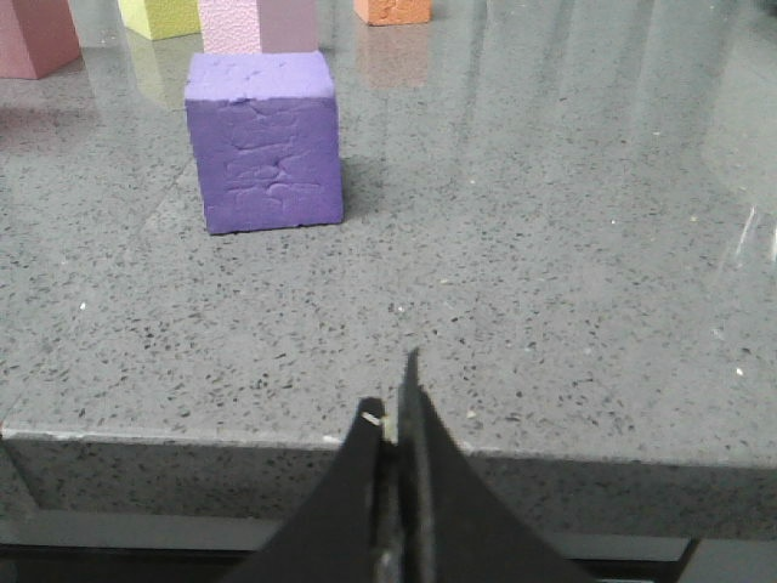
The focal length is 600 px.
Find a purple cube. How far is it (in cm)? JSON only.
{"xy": [260, 109], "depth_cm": 23.4}
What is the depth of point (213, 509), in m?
0.186
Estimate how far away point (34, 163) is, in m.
0.317
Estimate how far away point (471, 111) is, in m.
0.382
